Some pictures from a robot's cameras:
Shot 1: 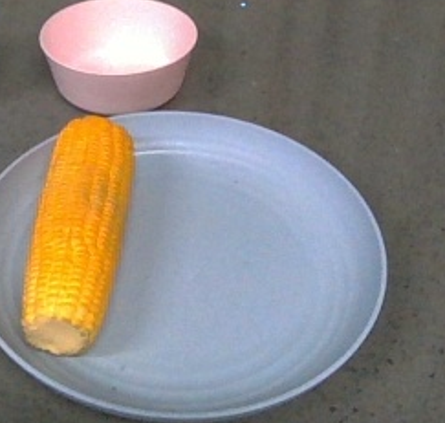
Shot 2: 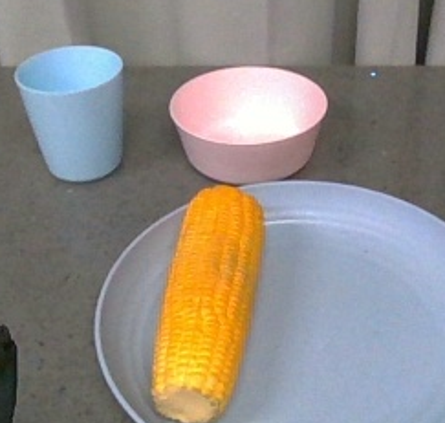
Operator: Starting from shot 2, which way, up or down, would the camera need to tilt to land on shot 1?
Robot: down
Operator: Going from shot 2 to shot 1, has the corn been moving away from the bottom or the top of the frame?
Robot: the bottom
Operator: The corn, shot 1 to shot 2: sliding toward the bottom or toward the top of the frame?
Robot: toward the bottom
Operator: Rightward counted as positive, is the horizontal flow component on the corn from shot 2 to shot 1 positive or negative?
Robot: negative
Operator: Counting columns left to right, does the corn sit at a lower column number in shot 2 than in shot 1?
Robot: no
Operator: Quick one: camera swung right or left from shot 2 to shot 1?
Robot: right
